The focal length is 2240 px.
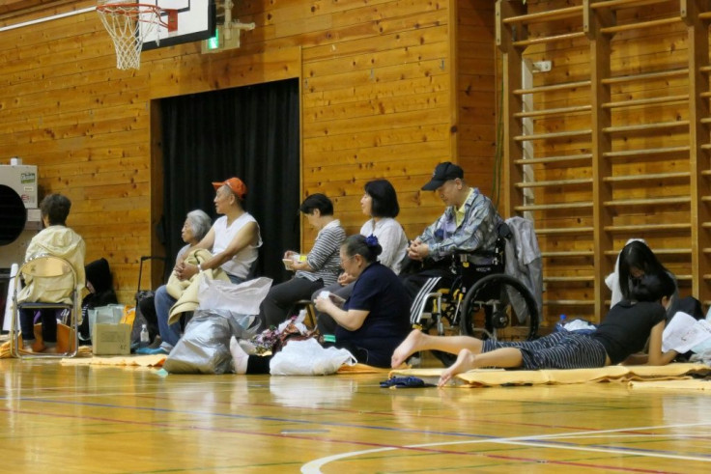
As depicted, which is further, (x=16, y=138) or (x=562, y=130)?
(x=16, y=138)

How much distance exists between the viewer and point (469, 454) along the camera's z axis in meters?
4.93

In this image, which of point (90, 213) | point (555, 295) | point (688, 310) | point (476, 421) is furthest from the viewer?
point (90, 213)

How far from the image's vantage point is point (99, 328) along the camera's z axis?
14.9 meters

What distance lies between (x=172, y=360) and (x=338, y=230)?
3.11 meters

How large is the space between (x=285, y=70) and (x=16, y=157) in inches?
188

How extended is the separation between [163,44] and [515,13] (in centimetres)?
366

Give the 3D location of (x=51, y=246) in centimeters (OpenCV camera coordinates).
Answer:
(-198, 6, 1457)

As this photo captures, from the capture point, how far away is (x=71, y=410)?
7218 mm

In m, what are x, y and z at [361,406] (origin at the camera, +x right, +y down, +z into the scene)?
(0.02, 0.56, 7.33)

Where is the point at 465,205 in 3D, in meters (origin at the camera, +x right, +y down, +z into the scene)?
(0.62, -0.18, 12.75)

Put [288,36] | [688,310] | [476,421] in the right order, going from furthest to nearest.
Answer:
[288,36] > [688,310] > [476,421]

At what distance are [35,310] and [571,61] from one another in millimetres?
4174

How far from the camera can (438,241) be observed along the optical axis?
42.4 ft

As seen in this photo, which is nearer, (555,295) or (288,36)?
(555,295)

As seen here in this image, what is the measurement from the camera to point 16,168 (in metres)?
19.3

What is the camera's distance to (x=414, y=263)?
517 inches

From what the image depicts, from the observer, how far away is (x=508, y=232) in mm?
12552

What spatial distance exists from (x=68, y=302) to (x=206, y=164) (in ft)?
12.3

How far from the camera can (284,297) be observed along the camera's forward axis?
44.4 ft

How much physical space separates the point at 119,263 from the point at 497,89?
5456 millimetres

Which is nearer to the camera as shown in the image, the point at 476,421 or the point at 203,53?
the point at 476,421

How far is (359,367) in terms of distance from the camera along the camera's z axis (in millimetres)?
10909
